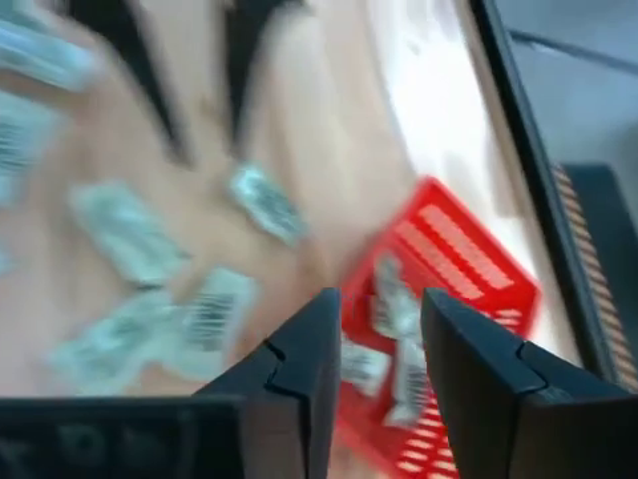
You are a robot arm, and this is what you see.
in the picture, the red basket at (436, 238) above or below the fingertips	above
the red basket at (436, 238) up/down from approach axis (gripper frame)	down by 5 cm
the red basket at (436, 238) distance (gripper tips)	19 cm
